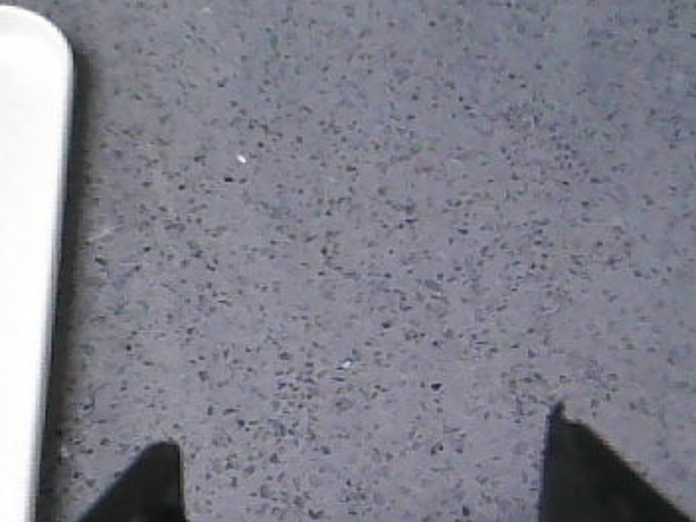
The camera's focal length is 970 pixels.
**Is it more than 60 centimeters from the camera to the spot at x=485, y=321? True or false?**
False

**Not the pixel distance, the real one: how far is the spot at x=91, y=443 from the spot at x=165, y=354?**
Roughly 3.3 centimeters

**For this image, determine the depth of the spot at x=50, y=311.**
Roughly 29.0 centimeters

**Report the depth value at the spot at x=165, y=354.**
Roughly 29.2 centimeters

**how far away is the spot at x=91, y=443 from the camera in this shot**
Roughly 27.8 centimeters

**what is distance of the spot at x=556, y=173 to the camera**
Roughly 31.9 centimeters

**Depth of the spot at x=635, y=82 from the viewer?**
Roughly 33.8 centimeters

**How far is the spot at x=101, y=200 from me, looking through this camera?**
Roughly 32.3 centimeters

